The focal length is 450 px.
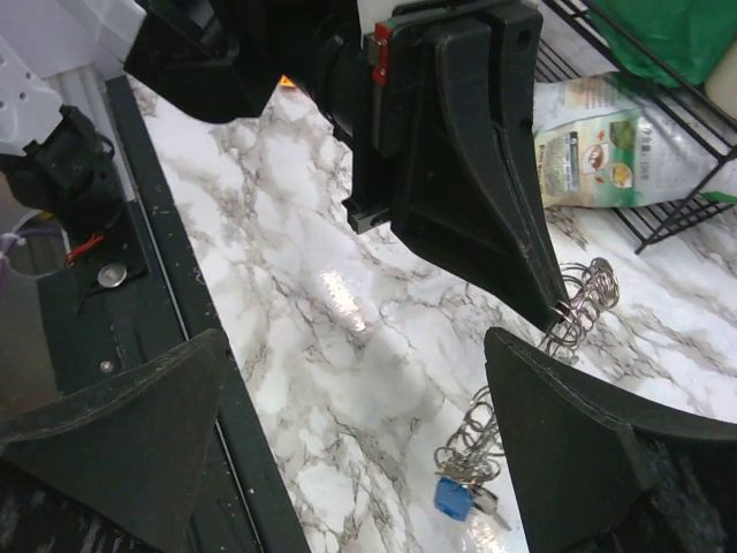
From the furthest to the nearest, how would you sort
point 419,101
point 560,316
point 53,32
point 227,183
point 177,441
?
point 53,32, point 227,183, point 560,316, point 419,101, point 177,441

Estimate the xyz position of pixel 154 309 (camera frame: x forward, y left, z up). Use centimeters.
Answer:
(46.7, 22.5, -3.1)

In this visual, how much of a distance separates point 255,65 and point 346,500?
0.333 m

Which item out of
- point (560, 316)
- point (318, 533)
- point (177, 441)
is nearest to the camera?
point (177, 441)

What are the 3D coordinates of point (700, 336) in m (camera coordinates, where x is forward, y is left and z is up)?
(0.434, -0.320, -0.056)

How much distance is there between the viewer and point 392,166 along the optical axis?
0.200 m

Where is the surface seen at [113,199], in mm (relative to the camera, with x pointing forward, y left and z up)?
(500, 288, 88)

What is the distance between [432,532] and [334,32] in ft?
1.188

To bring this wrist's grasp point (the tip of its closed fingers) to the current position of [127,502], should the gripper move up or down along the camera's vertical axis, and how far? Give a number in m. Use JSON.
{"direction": "down", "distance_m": 0.024}

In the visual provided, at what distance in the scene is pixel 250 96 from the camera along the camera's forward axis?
9.63 inches

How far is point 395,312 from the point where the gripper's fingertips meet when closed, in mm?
309

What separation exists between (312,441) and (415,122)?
1.030ft

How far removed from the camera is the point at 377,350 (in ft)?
1.439

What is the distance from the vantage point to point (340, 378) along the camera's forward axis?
1.401 feet

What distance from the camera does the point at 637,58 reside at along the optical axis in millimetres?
400

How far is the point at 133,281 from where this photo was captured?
1.578ft

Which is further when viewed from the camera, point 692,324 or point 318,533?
point 692,324

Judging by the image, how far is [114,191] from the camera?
50.9 centimetres

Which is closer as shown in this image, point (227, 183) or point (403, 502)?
point (403, 502)

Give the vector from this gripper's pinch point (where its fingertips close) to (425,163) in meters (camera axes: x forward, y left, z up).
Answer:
(0.035, -0.028, 0.067)

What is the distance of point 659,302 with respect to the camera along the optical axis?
45.3 centimetres

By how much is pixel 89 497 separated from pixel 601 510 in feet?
0.283

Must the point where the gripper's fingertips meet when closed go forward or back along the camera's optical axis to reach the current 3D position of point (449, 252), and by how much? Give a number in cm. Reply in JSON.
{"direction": "forward", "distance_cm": 5.5}

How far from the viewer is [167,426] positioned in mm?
105

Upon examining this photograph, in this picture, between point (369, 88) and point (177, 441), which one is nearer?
point (177, 441)

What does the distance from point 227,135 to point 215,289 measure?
0.225 m

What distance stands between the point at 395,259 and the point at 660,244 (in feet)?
0.940
